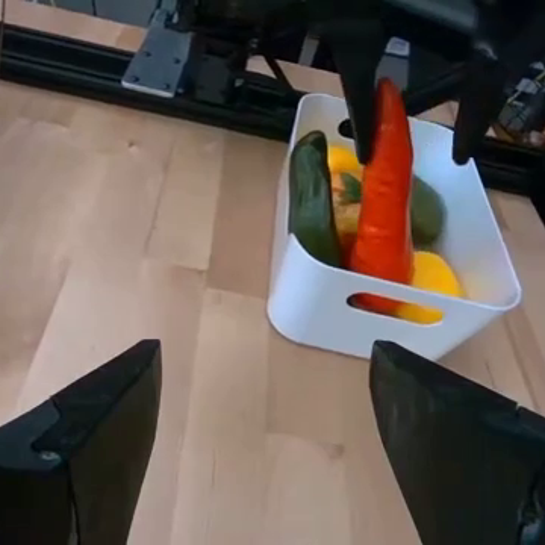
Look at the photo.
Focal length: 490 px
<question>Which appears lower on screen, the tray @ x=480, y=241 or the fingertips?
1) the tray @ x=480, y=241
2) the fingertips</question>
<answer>2</answer>
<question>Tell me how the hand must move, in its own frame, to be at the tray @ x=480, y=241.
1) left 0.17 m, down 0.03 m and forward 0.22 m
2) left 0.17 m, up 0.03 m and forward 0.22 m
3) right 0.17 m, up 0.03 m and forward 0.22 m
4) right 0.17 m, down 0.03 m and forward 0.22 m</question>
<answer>4</answer>
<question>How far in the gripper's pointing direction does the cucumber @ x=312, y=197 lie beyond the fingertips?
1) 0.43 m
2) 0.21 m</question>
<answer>2</answer>
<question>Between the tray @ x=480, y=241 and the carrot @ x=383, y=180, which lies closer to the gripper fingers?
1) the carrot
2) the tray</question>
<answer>1</answer>
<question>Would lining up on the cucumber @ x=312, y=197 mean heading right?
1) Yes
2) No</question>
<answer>1</answer>
